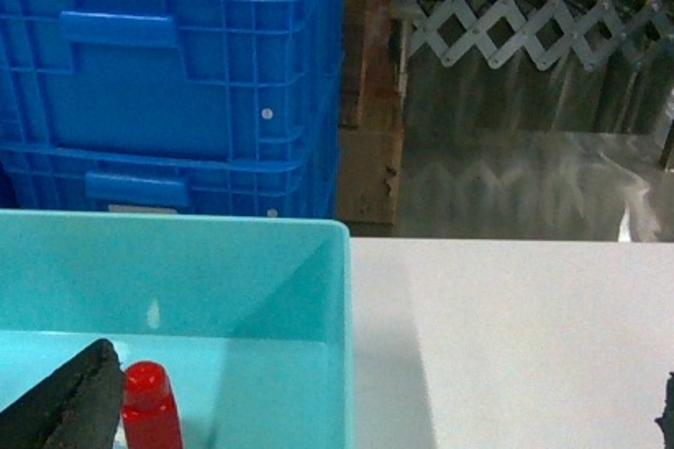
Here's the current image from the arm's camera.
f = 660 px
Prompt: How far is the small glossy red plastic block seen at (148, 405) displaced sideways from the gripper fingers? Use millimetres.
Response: 110 mm left

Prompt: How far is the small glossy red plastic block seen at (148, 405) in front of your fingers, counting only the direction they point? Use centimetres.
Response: 19 cm

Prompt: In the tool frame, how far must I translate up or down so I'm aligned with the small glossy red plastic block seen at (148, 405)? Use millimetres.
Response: 201 mm down

